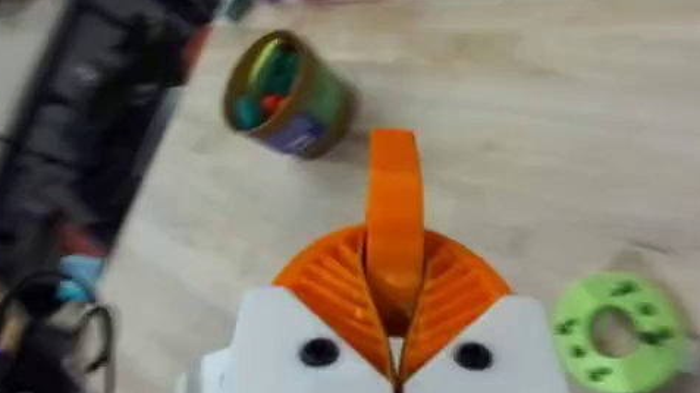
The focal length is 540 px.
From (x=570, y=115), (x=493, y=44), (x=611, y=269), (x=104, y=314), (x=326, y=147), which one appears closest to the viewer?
(x=611, y=269)

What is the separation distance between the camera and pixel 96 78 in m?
2.455

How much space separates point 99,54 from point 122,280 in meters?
1.938

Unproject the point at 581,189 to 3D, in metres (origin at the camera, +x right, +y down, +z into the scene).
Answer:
(0.197, -0.006, 0.445)

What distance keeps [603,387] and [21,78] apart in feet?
7.023

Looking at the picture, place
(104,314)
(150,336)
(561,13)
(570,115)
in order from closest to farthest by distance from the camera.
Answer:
(570,115) → (561,13) → (150,336) → (104,314)

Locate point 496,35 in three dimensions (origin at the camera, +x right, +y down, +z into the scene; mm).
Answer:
(156, -171, 564)

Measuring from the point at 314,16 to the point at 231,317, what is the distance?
438 millimetres

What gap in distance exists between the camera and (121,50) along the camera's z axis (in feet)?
7.777

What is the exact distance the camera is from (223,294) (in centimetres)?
70.8

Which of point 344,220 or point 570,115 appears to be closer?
point 570,115

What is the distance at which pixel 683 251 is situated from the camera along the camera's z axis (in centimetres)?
37.8

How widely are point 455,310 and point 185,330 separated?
0.663 metres

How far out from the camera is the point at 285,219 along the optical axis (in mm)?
678

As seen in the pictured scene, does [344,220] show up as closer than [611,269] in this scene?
No

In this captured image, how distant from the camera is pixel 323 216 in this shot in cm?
63.6

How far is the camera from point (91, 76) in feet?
8.126

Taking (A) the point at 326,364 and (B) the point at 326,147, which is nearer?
(A) the point at 326,364

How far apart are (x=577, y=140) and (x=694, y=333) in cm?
18.5

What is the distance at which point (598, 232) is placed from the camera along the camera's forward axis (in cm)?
42.4

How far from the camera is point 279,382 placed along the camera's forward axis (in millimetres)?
115

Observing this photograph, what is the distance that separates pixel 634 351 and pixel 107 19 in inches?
104.54

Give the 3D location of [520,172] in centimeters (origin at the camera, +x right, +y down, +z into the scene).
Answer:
(15.8, -2.2, 48.9)
